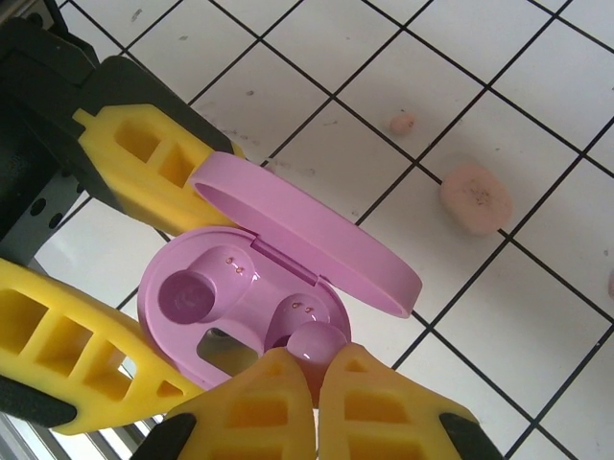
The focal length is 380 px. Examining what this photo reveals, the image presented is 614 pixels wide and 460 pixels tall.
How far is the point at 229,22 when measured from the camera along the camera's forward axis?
0.384m

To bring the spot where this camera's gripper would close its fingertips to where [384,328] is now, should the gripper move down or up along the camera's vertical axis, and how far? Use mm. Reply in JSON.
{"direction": "down", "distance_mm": 41}

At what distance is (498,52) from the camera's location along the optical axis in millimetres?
350

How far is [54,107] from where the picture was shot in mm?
88

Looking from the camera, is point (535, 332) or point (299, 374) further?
point (535, 332)

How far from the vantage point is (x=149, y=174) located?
0.097 meters

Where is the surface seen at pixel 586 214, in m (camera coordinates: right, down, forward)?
(0.231, -0.016, 0.310)

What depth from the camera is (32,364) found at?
80mm

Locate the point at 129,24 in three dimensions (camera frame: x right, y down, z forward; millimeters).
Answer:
(-187, -221, 395)

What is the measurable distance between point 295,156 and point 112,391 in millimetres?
279

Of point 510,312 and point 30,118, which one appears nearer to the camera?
point 30,118

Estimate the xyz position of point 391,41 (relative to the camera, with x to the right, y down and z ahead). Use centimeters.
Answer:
(8.2, -18.5, 36.2)

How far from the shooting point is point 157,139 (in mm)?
101

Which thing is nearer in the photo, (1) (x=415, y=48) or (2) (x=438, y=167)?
(2) (x=438, y=167)

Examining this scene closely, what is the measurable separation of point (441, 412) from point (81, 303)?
0.079m

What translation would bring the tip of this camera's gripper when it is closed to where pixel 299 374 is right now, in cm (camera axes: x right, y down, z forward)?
(-0.3, -0.5, -1.5)

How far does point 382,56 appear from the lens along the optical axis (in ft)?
1.180

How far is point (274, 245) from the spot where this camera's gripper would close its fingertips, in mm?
35

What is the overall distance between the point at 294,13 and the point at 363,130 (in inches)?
5.82

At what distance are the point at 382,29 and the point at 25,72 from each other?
0.352 m

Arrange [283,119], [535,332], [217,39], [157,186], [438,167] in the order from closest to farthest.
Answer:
1. [157,186]
2. [535,332]
3. [438,167]
4. [283,119]
5. [217,39]

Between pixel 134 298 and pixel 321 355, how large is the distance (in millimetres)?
288

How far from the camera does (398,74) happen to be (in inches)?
13.94

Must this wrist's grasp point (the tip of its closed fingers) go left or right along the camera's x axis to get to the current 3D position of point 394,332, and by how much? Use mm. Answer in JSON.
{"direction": "right", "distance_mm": 68}

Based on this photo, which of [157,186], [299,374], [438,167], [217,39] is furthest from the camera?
[217,39]

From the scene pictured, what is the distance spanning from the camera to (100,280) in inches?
13.13

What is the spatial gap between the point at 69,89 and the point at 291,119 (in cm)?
27.6
